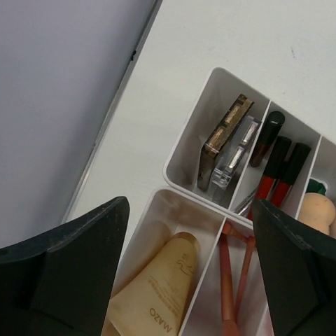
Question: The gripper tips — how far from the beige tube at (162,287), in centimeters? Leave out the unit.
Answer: 7.2

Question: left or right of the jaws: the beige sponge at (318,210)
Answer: right

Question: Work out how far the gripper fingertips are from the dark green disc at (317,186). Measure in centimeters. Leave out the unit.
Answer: 17.2

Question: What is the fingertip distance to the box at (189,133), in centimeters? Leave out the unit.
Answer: 6.0

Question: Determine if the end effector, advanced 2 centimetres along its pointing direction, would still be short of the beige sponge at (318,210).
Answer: Yep

